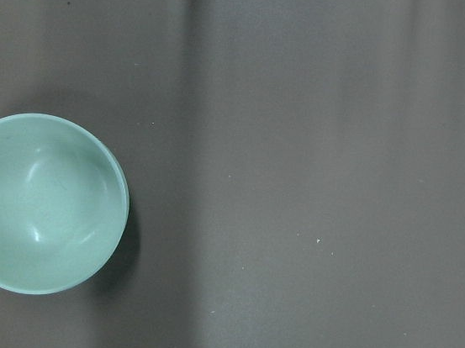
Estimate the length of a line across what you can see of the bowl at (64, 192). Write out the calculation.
Real size ≈ 13.1 cm
Opposite edges: (64, 119), (64, 289)
Apparent size = 289 − 119 = 170 px
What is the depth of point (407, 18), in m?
0.353
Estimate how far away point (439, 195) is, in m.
0.363
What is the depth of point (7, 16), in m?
0.329
